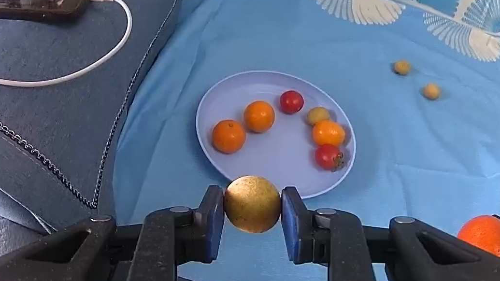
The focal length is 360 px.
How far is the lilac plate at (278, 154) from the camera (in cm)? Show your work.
Real span ≈ 19.4 cm
Edge pixels: (197, 111), (354, 151)
Span in the image = √((354 - 197)² + (151 - 111)²) = 162 px
Depth = focal length × real span / span in the image = 360 × 19.4 / 162 = 43.1 cm
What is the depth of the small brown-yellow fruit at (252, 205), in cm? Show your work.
Real span ≈ 2.2 cm
Edge pixels: (252, 176), (252, 232)
Span in the image = 232 - 176 = 56 px
Depth = focal length × real span / span in the image = 360 × 2.2 / 56 = 14.1 cm
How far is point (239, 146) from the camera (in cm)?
40.3
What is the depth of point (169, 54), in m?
0.479
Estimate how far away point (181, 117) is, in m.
0.430
